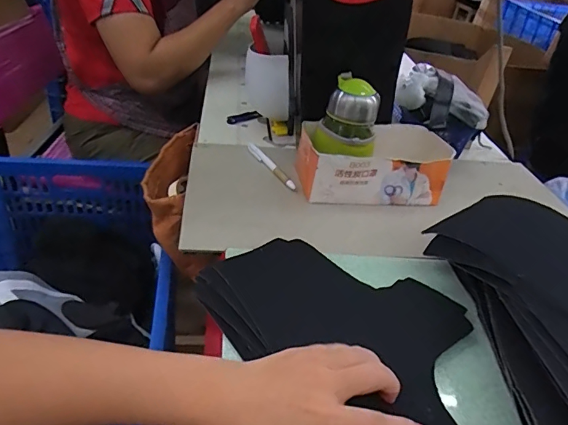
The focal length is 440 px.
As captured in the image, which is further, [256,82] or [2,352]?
[256,82]

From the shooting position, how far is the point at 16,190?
0.914m

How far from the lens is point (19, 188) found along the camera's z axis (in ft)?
2.989

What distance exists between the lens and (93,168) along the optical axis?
0.906 meters

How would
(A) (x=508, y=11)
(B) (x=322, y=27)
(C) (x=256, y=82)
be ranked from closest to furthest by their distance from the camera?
(B) (x=322, y=27) < (C) (x=256, y=82) < (A) (x=508, y=11)

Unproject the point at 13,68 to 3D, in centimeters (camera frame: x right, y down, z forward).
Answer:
(-59.0, -31.5, 97.2)

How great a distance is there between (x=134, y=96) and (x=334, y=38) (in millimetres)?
515

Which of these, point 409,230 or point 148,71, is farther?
point 148,71

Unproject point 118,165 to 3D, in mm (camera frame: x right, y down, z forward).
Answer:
(-337, -96, 908)

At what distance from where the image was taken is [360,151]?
56.9cm

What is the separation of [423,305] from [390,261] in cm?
6.1

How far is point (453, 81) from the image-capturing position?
0.706 metres

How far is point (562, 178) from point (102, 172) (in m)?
1.055

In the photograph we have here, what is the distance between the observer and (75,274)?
0.905m

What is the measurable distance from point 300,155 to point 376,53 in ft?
0.543

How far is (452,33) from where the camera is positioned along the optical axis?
199.7 centimetres

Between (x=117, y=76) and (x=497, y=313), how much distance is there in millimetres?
805

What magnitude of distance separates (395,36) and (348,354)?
40.8 centimetres

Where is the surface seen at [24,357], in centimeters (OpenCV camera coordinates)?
(-16.1, 9.0, 27.7)

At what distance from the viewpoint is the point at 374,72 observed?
57.9 centimetres

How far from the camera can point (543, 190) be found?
27.81 inches

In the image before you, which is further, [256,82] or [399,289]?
[256,82]

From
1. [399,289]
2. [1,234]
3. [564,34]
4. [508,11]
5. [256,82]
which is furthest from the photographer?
[508,11]
